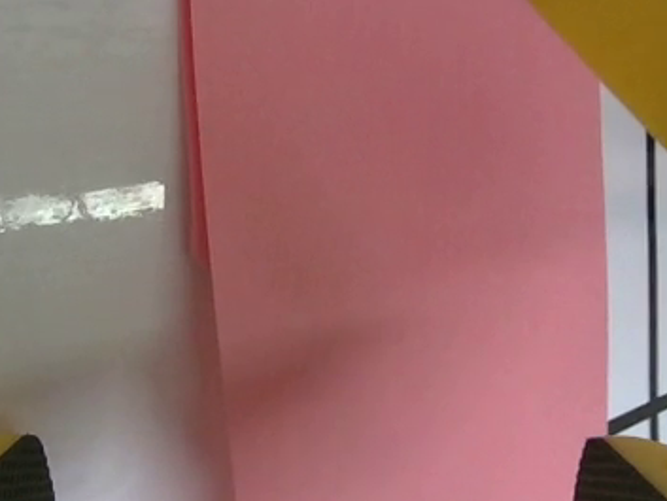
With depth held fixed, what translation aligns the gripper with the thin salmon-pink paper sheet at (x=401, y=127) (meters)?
Move 0.015 m right and 0.026 m up to align with the thin salmon-pink paper sheet.
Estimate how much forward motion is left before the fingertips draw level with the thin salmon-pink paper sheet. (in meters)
Around 0.051 m forward.
